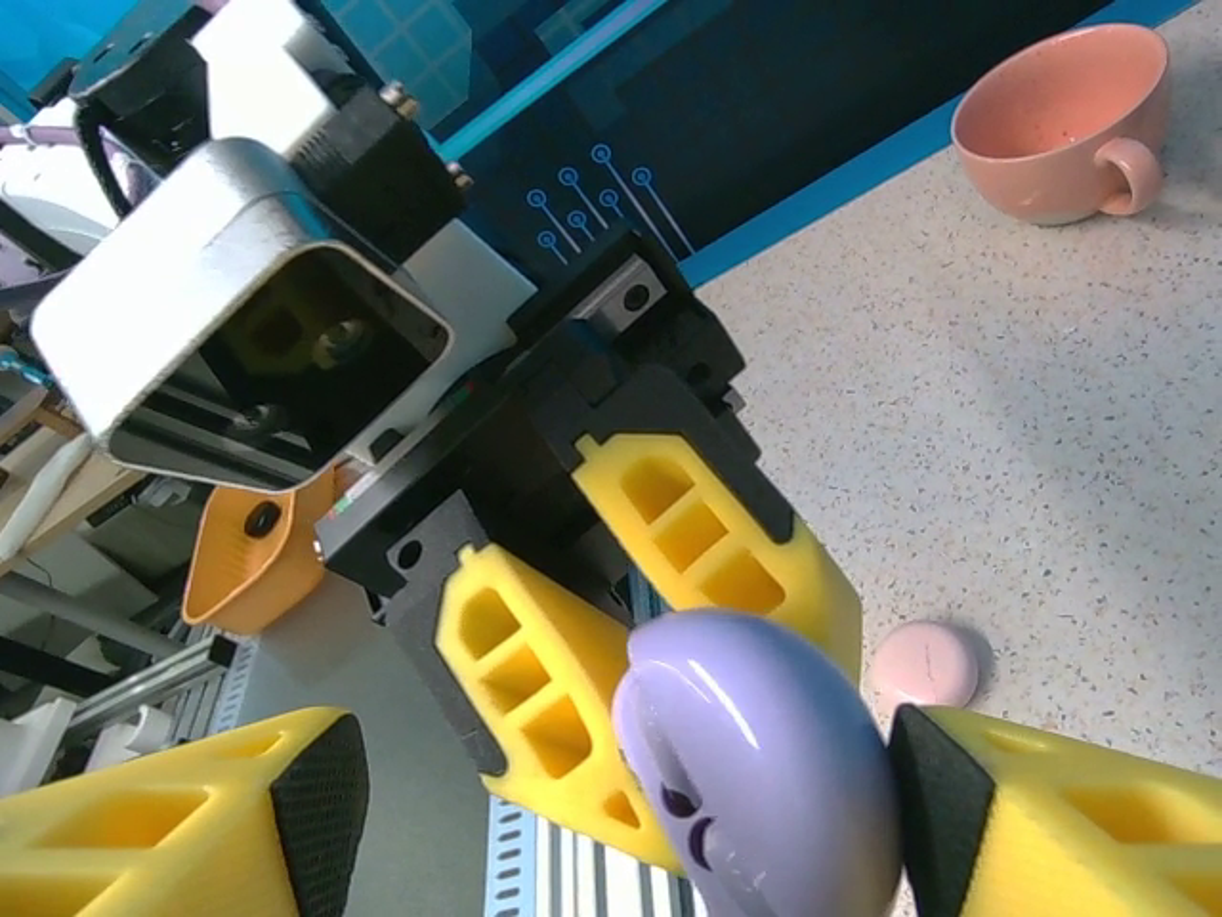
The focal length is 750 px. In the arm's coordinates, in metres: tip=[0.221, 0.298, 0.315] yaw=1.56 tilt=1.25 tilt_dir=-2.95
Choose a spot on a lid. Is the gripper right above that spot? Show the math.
Lid: pixel (764, 765)
Spot straight below the gripper: (631, 747)
Offset right in the image ≈ 0.017 m
Offset up in the image ≈ -0.007 m
Image right, in the arm's axes = (cos(yaw), sin(yaw)) = (cos(1.56), sin(1.56)) = (0.011, 1.000)
Image up, in the arm's axes = (-sin(yaw), cos(yaw)) = (-1.000, 0.011)
Move = offset right × image right + offset up × image up = 0.017 × (0.011, 1.000) + (-0.007) × (-1.000, 0.011) = (0.007, 0.017) m
Target = tip + move = (0.221, 0.298) + (0.007, 0.017) = (0.228, 0.315) m
Length of the move = √(0.007² + 0.017²) = 0.018 m
Lined up (within 0.02 m)? 0.018 < 0.02, so yes
